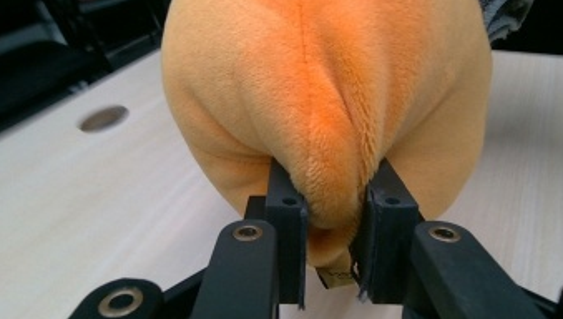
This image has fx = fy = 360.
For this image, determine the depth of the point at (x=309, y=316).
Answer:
Its depth is about 0.181 m.
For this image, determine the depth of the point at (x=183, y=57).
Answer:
Its depth is about 0.086 m.
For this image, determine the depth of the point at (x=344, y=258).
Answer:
Its depth is about 0.098 m.
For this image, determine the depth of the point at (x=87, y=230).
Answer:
Its depth is about 0.254 m.
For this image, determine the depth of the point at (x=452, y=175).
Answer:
Its depth is about 0.126 m.
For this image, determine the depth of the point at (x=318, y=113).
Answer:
Its depth is about 0.077 m.
